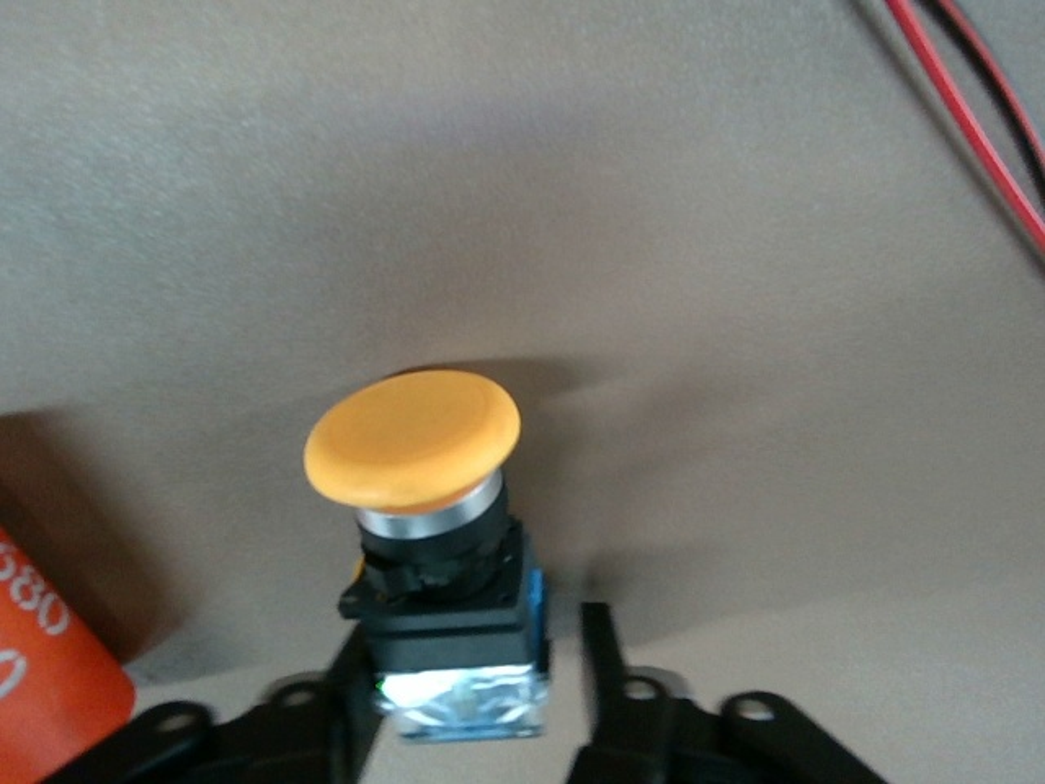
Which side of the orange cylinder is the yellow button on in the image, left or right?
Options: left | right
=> right
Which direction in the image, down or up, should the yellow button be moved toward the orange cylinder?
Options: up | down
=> down
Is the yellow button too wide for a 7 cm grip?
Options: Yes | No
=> No
